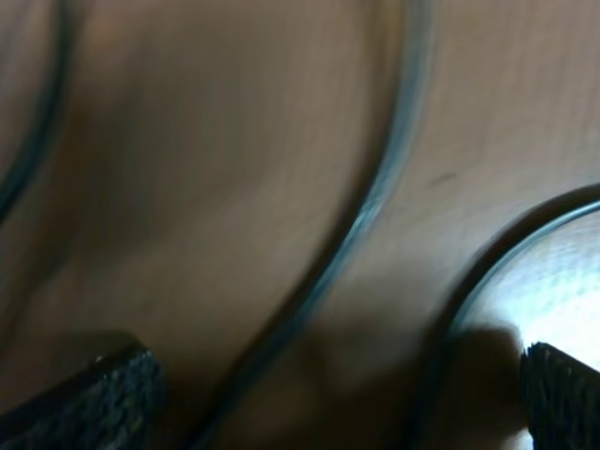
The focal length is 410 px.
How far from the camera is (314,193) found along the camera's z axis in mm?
100

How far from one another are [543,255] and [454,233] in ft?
0.074

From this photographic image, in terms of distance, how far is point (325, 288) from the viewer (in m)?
0.098

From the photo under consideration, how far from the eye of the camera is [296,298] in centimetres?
9.8

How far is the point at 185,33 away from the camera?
10.6 centimetres

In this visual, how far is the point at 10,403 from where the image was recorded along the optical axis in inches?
4.04

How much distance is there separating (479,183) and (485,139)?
11mm

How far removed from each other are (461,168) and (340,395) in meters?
0.063

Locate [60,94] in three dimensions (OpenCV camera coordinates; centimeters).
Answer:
(-6.0, -3.3, 10.7)

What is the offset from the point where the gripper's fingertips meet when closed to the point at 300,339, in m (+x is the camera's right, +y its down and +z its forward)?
(-0.008, -0.006, 0.003)

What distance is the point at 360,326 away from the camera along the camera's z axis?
0.097m

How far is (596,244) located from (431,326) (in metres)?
0.046

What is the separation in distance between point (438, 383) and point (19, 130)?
0.394 feet

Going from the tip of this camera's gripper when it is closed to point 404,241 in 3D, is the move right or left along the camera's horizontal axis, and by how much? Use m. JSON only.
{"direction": "right", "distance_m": 0.017}

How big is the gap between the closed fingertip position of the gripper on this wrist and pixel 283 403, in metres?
0.015

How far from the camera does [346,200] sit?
0.325ft

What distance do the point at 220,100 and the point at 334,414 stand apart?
0.267 feet

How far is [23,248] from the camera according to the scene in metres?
0.105

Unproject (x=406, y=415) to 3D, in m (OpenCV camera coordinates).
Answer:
(0.026, 0.045, 0.094)

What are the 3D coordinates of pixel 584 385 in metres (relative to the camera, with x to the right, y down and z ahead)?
(0.051, 0.029, 0.067)

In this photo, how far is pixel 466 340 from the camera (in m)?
0.094
